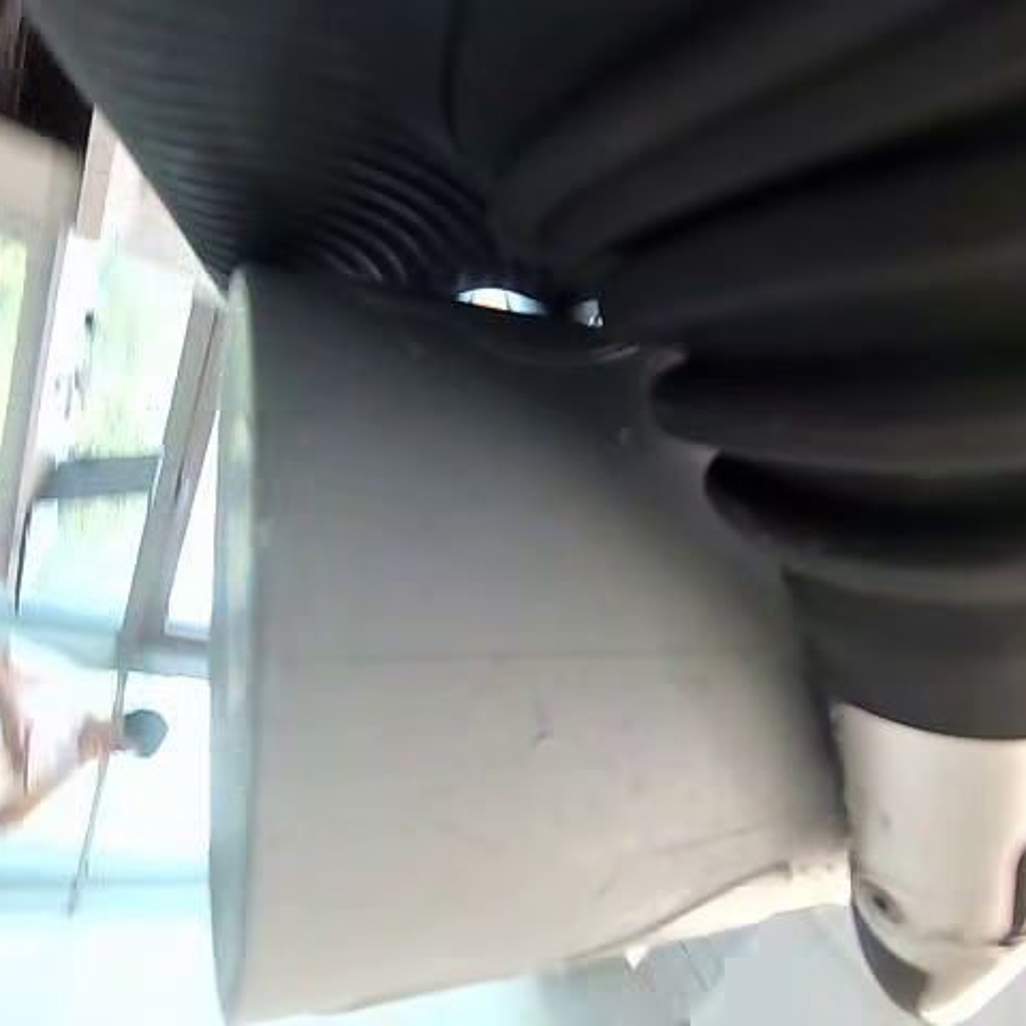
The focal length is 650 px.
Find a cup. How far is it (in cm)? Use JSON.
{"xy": [477, 704], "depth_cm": 6.1}
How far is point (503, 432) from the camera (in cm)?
7.1
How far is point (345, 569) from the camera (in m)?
0.061
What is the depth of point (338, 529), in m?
0.062
